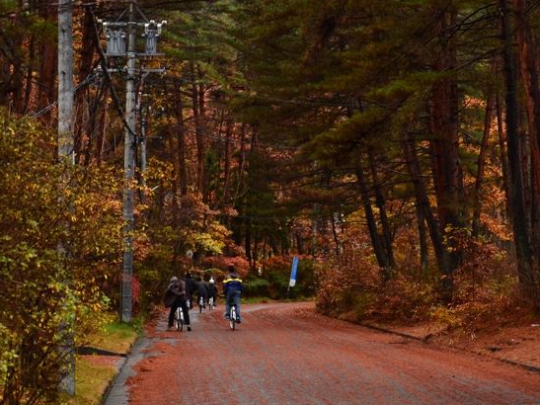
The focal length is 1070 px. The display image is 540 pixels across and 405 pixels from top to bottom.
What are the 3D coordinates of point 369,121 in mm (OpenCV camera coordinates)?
(2227, -1797, 23835)

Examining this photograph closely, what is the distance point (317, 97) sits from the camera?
34.5 m

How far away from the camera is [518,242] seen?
25648 mm

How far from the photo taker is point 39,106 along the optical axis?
93.5 feet

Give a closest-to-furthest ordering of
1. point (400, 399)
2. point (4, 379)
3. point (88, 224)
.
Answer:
1. point (4, 379)
2. point (88, 224)
3. point (400, 399)

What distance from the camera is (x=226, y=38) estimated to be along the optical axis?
4509 cm

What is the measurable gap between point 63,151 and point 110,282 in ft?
66.3

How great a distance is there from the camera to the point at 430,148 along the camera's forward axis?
32.4 m

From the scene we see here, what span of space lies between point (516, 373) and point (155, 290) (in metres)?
25.3

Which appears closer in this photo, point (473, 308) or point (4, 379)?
point (4, 379)

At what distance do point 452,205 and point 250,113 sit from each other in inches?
315

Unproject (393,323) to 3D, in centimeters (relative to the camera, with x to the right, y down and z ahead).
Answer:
(378, 370, 3267)

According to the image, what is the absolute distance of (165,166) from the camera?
2745cm

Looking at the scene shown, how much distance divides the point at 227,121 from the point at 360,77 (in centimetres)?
3606

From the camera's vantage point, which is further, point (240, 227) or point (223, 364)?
point (240, 227)

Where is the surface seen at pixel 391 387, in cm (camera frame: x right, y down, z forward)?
(176, 269, 1550)

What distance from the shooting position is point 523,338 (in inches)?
871

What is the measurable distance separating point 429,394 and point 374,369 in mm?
3789

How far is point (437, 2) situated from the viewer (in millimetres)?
21362

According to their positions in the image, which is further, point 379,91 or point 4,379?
point 379,91

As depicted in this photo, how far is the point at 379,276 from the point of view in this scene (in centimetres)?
3785

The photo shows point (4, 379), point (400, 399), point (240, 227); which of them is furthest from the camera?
point (240, 227)

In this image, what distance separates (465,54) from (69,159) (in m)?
24.6
